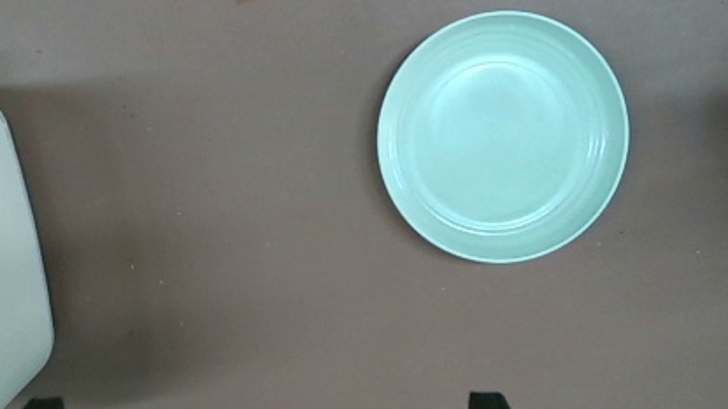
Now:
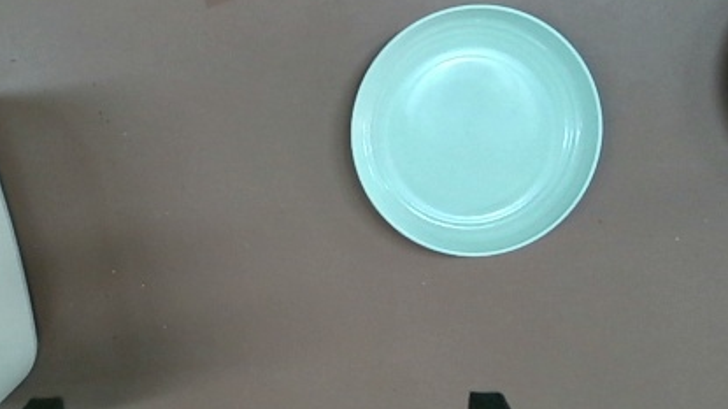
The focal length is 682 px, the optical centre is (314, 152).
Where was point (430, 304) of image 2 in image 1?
[449, 310]
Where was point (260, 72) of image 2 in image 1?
[287, 72]
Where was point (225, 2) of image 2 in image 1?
[254, 0]
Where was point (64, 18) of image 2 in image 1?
[92, 11]
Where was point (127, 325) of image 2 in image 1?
[144, 321]
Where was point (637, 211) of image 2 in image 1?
[659, 223]
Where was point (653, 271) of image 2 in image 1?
[673, 283]
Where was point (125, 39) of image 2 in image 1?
[152, 34]
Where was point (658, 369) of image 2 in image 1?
[675, 382]
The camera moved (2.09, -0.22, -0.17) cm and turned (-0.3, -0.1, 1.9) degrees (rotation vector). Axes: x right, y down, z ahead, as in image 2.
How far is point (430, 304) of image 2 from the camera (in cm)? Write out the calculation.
Match in image 1: (449, 310)
Lens distortion: small
Corrected for the turn = (449, 310) rotated by (0.3, 0.1, -1.9) degrees = (455, 302)
Disparity in x = 455 − 430 = 25 px
Pixels from centre = 455 − 314 = 141 px
Depth = (focal length × move right − pixels from centre × move ahead) ÷ disparity = (682 × 2.09 − 141 × (-0.17)) ÷ 25 = (1425.38 − (-23.97)) ÷ 25 = 1449.35 ÷ 25 = 58.0 cm
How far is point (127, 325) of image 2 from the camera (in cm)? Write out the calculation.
Match in image 1: (144, 321)
Lens distortion: small
Corrected for the turn = (144, 321) rotated by (0.3, 0.1, -1.9) degrees = (151, 323)
Disparity in x = 151 − 127 = 24 px
Pixels from centre = 151 − 314 = -163 px
Depth = (focal length × move right − pixels from centre × move ahead) ÷ disparity = (682 × 2.09 − (-163) × (-0.17)) ÷ 24 = (1425.38 − 27.71) ÷ 24 = 1397.67 ÷ 24 = 58.2 cm
